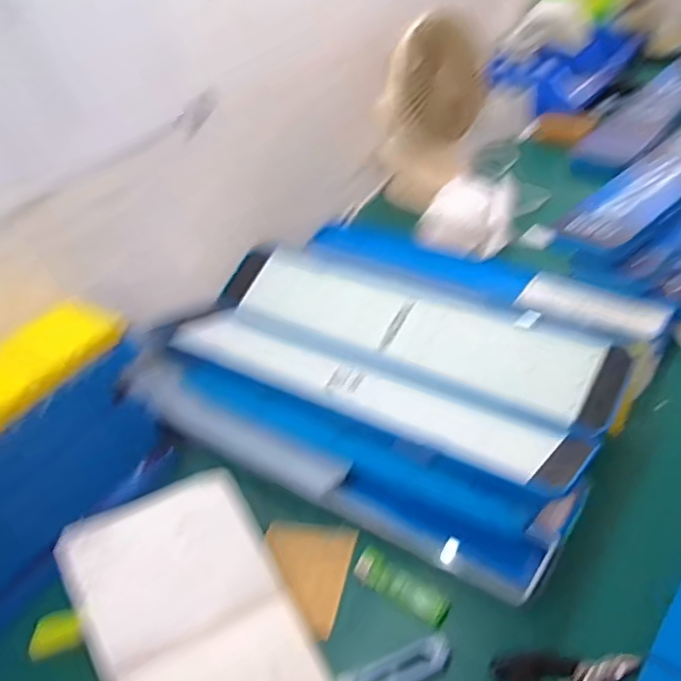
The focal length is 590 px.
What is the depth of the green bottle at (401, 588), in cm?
44.2
